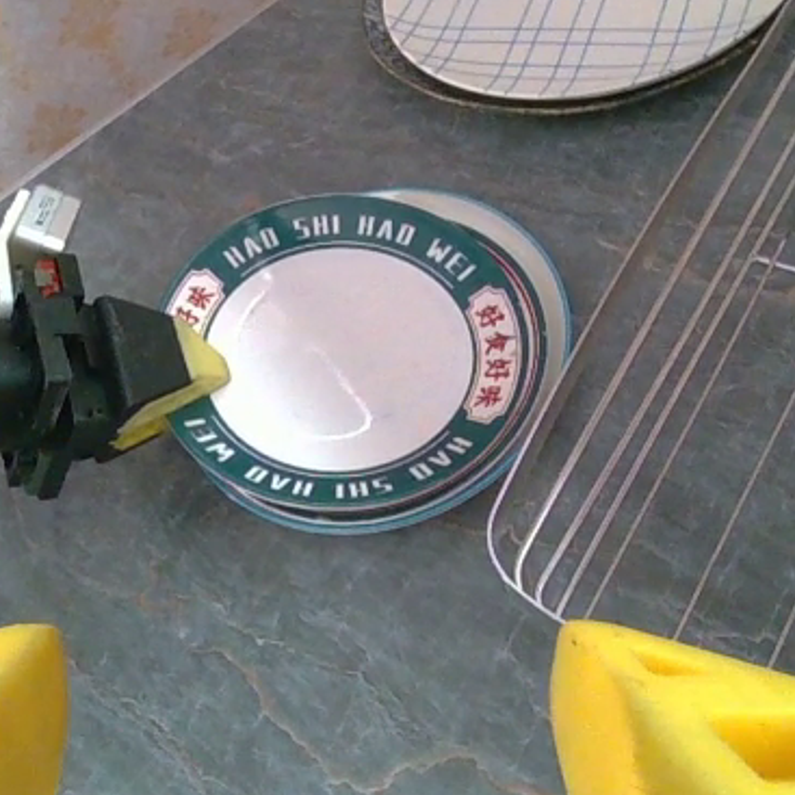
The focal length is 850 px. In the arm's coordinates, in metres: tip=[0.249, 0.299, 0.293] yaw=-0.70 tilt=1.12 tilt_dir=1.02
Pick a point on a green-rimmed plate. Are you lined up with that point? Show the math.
Green-rimmed plate: at (352, 352)
Spot straight below the gripper: below the picture
Error right in the picture ~ -0.053 m
Error up in the picture ~ 0.220 m
Picture right, in the arm's axes = (cos(yaw), sin(yaw)) = (cos(-0.70), sin(-0.70)) = (0.765, -0.644)
Picture up, in the arm's axes = (-sin(yaw), cos(yaw)) = (0.644, 0.765)
Move = error right * picture right + error up * picture up = -0.053 * (0.765, -0.644) + 0.220 * (0.644, 0.765) = (0.101, 0.202) m
Goal = tip + move = (0.249, 0.299) + (0.101, 0.202) = (0.350, 0.501) m
Distance to move = sqrt(0.101**2 + 0.202**2) = 0.226 m
Lined up (within 0.02 m)? 0.226 >= 0.02, so no
